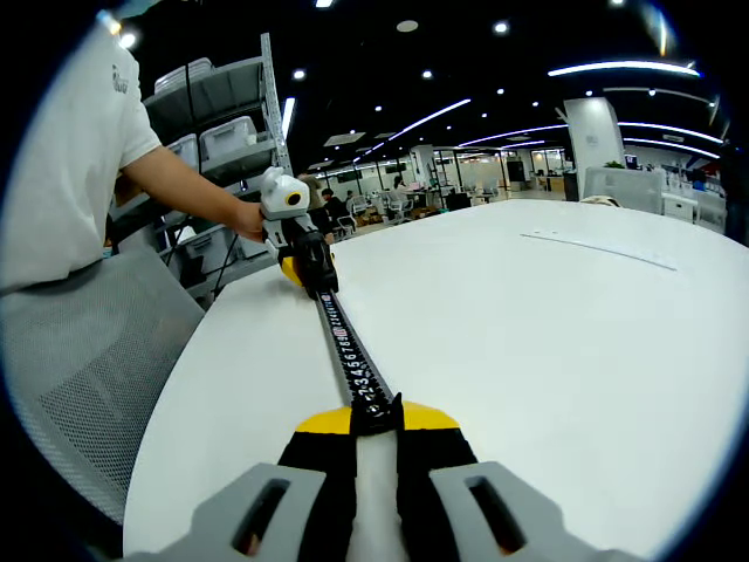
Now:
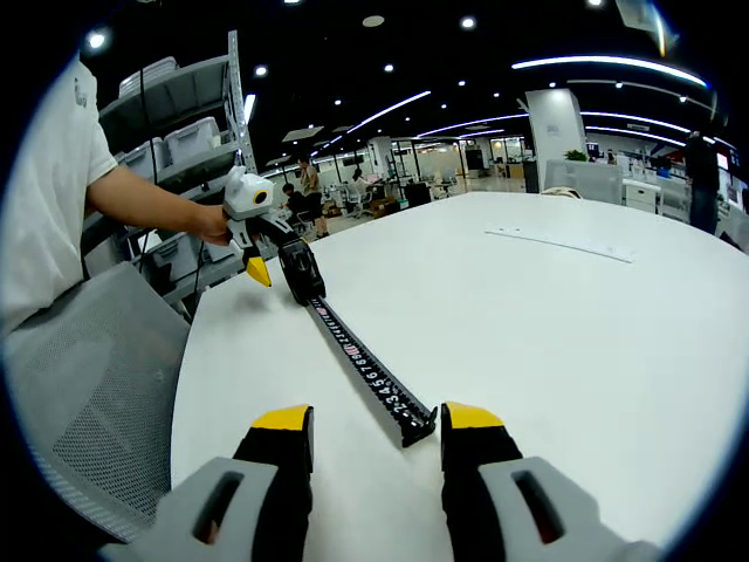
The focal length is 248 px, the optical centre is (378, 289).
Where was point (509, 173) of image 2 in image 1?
[550, 186]
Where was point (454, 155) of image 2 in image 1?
[496, 166]
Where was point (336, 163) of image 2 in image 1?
[378, 170]
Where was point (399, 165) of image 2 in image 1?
[441, 175]
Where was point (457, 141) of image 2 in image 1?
[498, 151]
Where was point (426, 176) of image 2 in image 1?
[468, 186]
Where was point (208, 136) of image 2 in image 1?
[244, 134]
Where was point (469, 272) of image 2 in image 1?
[497, 272]
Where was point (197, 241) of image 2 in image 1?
[231, 236]
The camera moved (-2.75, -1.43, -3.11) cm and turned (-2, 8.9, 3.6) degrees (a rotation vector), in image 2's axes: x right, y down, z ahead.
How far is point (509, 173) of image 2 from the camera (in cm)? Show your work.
Same point in image 1: (550, 186)
Lens distortion: too large to triangulate
Depth ≈ 501.4 cm
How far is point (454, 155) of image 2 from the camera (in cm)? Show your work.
Same point in image 1: (496, 166)
Lens distortion: too large to triangulate
Depth ≈ 519.6 cm
